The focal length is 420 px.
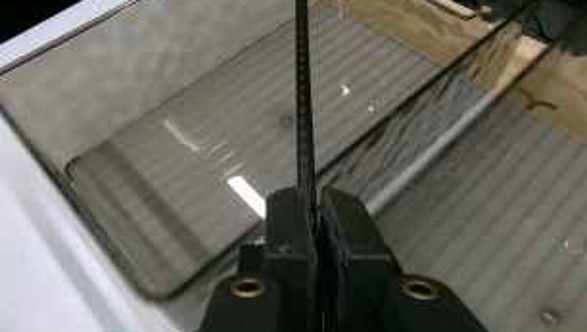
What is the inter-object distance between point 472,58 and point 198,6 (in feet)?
0.54

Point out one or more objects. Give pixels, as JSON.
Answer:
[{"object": "chopstick", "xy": [305, 83]}]

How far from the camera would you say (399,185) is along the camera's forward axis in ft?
0.81

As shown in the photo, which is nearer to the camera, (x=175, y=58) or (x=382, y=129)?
(x=382, y=129)

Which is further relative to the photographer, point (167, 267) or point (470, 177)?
point (470, 177)

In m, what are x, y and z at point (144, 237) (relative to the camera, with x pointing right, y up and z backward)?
(-0.085, -0.041, -0.231)

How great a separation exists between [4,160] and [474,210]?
0.29 meters

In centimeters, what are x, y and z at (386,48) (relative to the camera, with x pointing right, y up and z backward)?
(6.7, 8.5, -31.5)

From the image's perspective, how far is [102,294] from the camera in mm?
211

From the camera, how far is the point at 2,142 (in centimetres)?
27.2

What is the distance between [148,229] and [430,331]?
20.3 cm

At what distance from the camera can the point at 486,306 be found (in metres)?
0.21

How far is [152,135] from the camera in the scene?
27.2 centimetres

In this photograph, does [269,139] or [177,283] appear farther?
[269,139]

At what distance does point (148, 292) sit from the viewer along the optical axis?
0.440 feet

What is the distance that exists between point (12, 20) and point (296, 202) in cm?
39.5

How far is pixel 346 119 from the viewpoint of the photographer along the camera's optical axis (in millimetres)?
277

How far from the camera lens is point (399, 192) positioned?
0.796 feet
